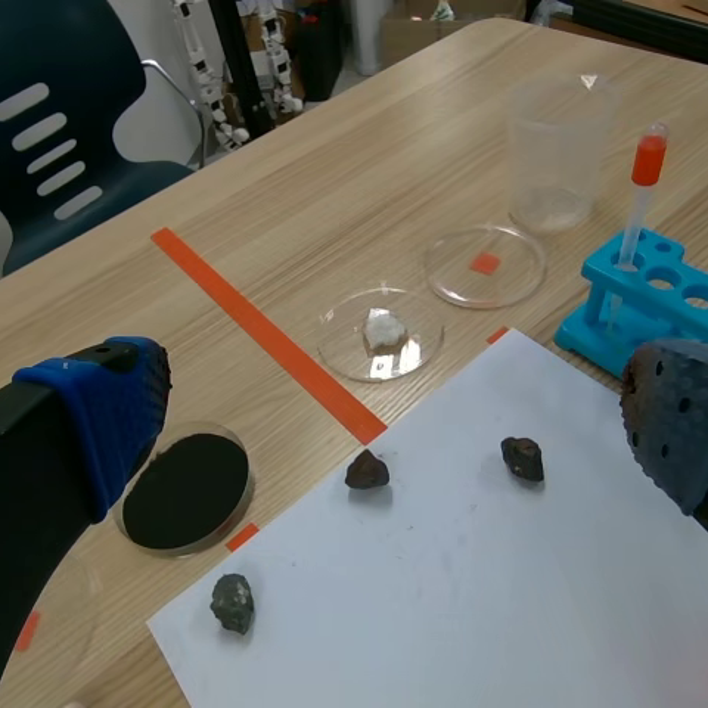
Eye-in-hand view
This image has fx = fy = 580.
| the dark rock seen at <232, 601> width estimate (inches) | 0.8 |
